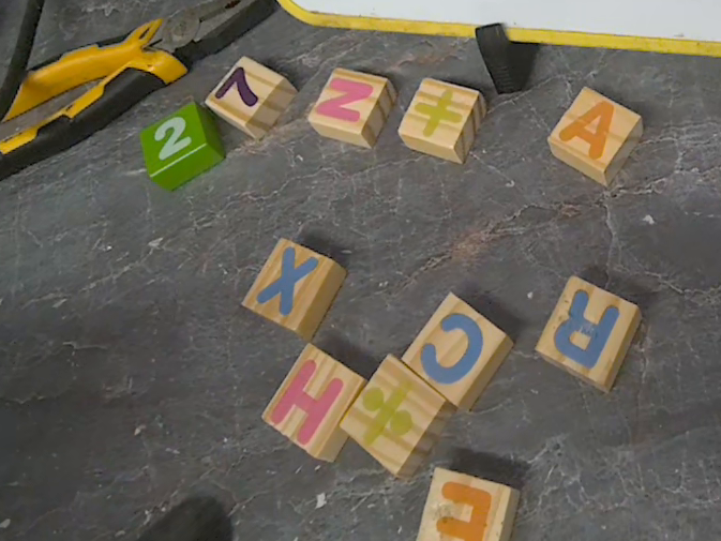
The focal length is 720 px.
Query: Which one is less deep in the scene, pixel (221, 122) or pixel (296, 248)? Answer in a sentence.
Result: Out of pixel (221, 122) and pixel (296, 248), closest to the camera is pixel (296, 248).
Query: I'm wondering how far pixel (590, 64) is from the cube seen at (592, 135). Answer in a sentence.
Result: The cube seen at (592, 135) and pixel (590, 64) sit about 4.9 cm from each other.
Query: Checking: how far is the cube seen at (592, 135) from my camera right now? Answer in a sentence.
Result: Judging by eye, the cube seen at (592, 135) is 29.0 cm from the camera.
Query: closer one? pixel (375, 344) / pixel (573, 382)
Answer in a sentence.
Result: Looking at pixel (375, 344) and pixel (573, 382), the camera sits closer to pixel (573, 382).
Query: Tell me the distance from the viewpoint to pixel (590, 64). Answer in a sentence.
Result: Pixel (590, 64) lies at roughly 32.0 cm from the camera.
